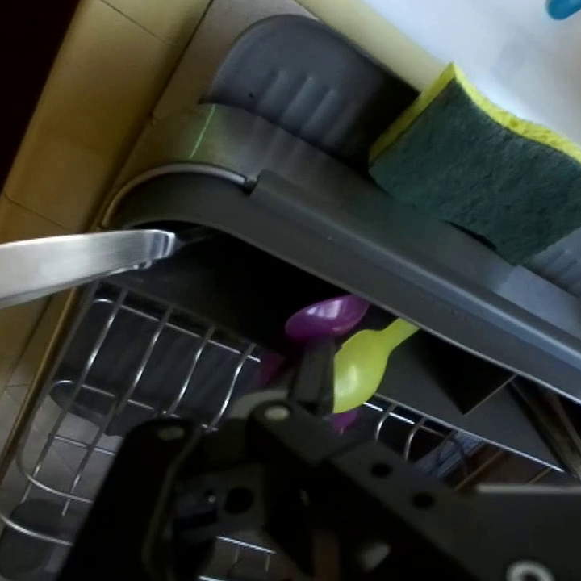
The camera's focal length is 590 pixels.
1. If a cursor that belongs on the sponge at <486, 170> sat on the broad silver handle at <11, 277> instead, which way would it be off, right or left? Answer in JSON.
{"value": "left"}
2. Measuring each object's horizontal distance from the right edge of the image, which is closer, the purple spoon at <329, 317> or the sponge at <486, 170>? Answer in JSON.
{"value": "the sponge"}
3. Rejecting the object shown lower in the frame, which of the purple spoon at <329, 317> or the sponge at <486, 170> would be chosen? Answer in JSON.
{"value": "the sponge"}
4. A scanner reads this picture one horizontal line at a time, beginning with the top line. Which of the purple spoon at <329, 317> or the sponge at <486, 170> does it reach first? Answer in JSON.
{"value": "the sponge"}
